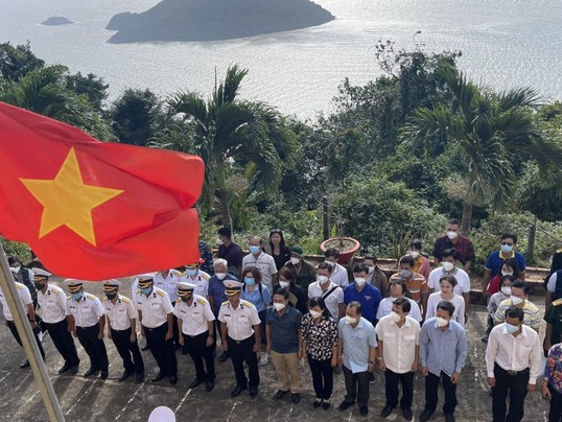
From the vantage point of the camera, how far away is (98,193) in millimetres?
3878

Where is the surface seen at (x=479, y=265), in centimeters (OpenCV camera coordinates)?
(310, 86, 946)

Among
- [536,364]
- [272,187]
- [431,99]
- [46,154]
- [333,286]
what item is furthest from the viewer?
[431,99]

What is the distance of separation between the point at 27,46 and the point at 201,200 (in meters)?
19.5

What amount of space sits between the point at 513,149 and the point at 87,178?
24.5 feet

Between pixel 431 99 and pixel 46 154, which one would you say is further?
pixel 431 99

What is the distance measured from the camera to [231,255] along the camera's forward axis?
838cm

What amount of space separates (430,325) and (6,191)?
13.2 feet

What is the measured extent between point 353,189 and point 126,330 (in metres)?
6.76

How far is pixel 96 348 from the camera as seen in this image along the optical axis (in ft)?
24.3

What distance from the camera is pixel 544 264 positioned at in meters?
9.88

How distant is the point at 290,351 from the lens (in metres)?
6.50

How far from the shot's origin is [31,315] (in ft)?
25.4

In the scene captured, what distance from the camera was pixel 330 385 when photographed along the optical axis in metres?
6.52

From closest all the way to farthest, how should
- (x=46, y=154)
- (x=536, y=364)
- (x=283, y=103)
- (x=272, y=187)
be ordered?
(x=46, y=154)
(x=536, y=364)
(x=272, y=187)
(x=283, y=103)

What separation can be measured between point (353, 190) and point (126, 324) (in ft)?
22.0

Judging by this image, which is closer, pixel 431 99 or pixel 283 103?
pixel 431 99

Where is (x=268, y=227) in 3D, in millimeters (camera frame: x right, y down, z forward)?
(-270, 367, 13791)

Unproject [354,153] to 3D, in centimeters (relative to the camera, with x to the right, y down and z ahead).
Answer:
(223, -175, 1850)

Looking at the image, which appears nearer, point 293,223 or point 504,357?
point 504,357

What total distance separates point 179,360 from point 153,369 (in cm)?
35

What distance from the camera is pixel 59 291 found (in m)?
7.35

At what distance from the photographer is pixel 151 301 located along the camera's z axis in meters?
6.98
